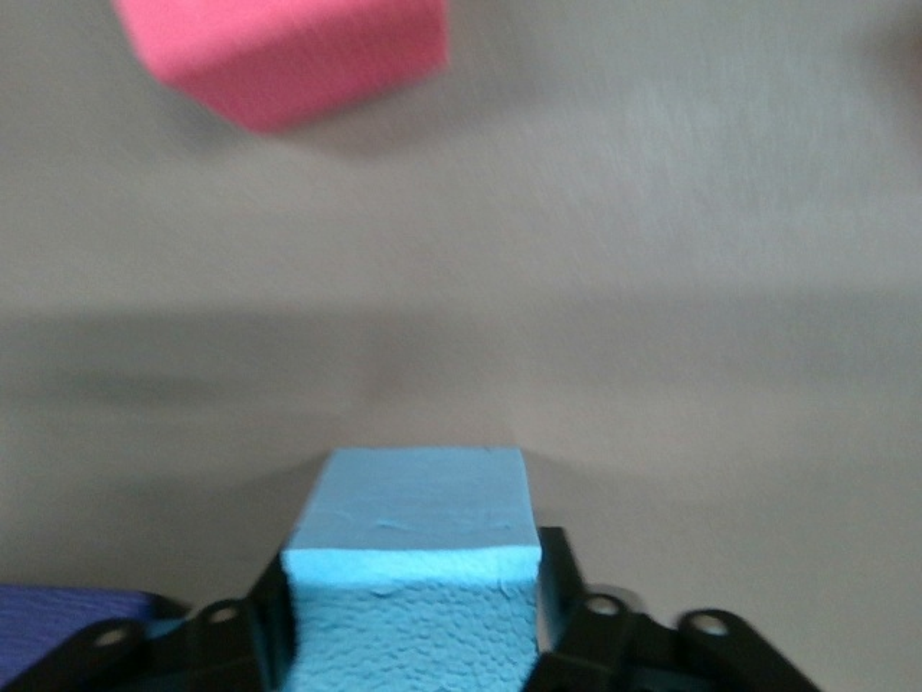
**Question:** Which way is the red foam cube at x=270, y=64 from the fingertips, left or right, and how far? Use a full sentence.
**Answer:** Seen from the wrist camera, the red foam cube at x=270, y=64 is offset from the fingertips by 1.2 inches left.

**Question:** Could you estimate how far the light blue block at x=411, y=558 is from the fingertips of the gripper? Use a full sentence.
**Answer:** Distance from the claw tips to the light blue block at x=411, y=558 is estimated at 1.7 inches.

